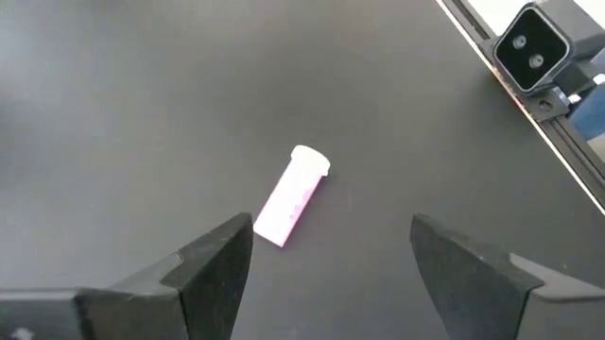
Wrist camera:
The spot at (326, 75) is at a depth of 25 centimetres.
A straight line from the bottle seen at (294, 194) to the spot at (73, 236) would be 16 centimetres long.
The distance separating the spot at (507, 132) and the spot at (324, 188) is roughly 14 centimetres.
In this image, the depth of the bottle seen at (294, 194) is roughly 19 centimetres.
